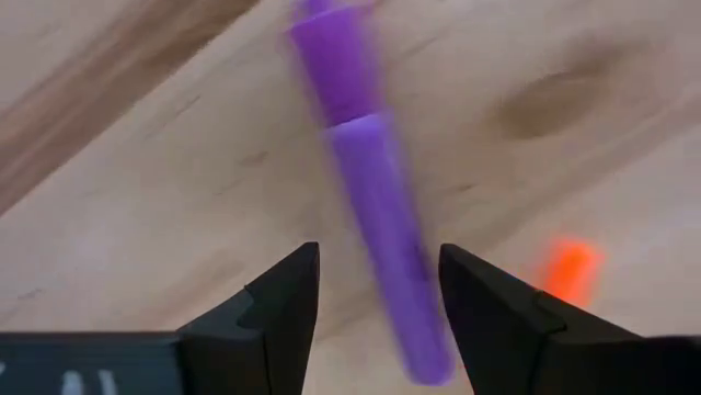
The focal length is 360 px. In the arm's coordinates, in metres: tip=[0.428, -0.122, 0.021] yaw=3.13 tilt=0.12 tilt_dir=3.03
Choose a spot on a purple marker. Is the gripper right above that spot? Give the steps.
Purple marker: pixel (367, 209)
Going straight down, the gripper lands at: (382, 255)
Offset right in the picture ≈ -0.005 m
Offset up in the picture ≈ 0.015 m
Picture right, in the arm's axes = (cos(yaw), sin(yaw)) = (cos(3.13), sin(3.13)) = (-1.000, 0.012)
Picture up, in the arm's axes = (-sin(yaw), cos(yaw)) = (-0.012, -1.000)
Move = offset right × picture right + offset up × picture up = -0.005 × (-1.000, 0.012) + 0.015 × (-0.012, -1.000) = (0.005, -0.015) m
Target = tip + move = (0.428, -0.122) + (0.005, -0.015) = (0.433, -0.137) m
Length of the move = √(0.005² + (-0.015)²) = 0.016 m
Lined up (within 0.02 m)? 0.016 < 0.02, so yes
